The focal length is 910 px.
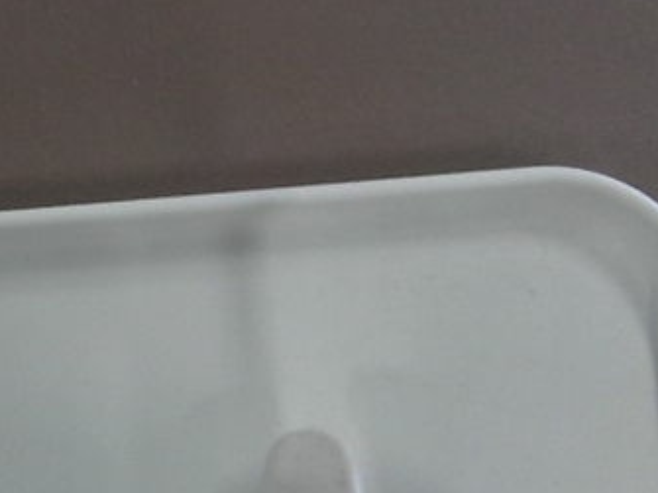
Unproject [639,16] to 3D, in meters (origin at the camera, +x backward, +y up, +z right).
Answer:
(-0.198, 0.049, 0.065)

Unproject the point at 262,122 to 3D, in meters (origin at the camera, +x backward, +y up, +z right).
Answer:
(-0.185, 0.025, -0.014)

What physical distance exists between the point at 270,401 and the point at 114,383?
0.100ft

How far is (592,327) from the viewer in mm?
189

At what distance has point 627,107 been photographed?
0.196m

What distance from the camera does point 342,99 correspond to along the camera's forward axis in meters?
0.188

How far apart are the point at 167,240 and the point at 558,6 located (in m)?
0.095

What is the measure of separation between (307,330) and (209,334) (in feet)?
0.064

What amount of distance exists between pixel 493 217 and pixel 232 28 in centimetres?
6.5

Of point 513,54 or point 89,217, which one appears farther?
point 513,54

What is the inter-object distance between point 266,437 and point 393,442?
2.5 cm

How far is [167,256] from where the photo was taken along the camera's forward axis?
6.99 inches

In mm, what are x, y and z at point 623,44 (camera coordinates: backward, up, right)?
(-197, 43, 62)

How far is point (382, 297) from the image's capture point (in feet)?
0.603

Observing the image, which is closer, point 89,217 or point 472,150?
point 89,217

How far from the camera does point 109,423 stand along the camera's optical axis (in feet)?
0.573

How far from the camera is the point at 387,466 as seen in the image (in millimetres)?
182

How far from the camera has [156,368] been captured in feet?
0.580

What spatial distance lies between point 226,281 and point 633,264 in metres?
0.080

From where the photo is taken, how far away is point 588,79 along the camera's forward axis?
195mm
